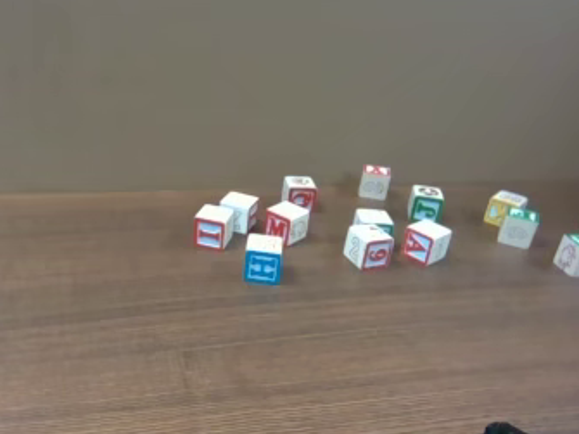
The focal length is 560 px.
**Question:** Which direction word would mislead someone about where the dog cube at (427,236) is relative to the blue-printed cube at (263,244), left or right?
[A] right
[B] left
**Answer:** B

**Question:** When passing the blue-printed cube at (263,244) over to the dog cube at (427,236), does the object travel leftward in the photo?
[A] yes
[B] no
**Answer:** B

